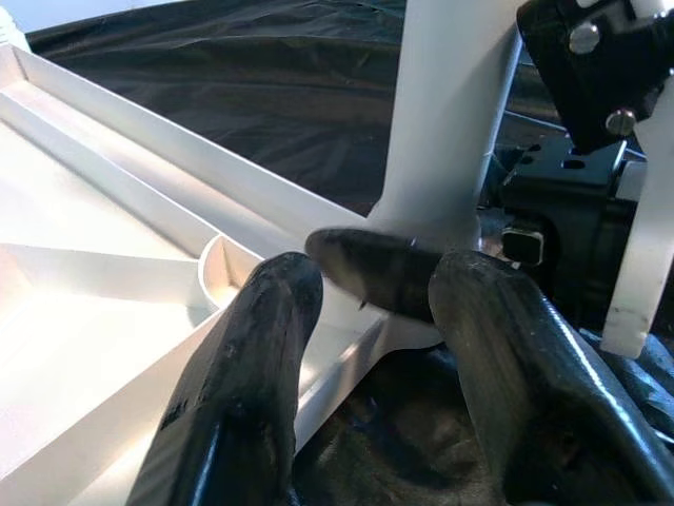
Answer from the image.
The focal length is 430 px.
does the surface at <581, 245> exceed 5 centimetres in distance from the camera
yep
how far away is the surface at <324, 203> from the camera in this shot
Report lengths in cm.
I'd say 21.5 centimetres.
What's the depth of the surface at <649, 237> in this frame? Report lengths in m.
0.103 metres or so.
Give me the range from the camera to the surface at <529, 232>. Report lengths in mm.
About 121 millimetres.
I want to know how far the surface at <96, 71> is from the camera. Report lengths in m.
It's roughly 0.408 metres from the lens.
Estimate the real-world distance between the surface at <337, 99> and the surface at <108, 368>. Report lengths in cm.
I'd say 28.1 centimetres.
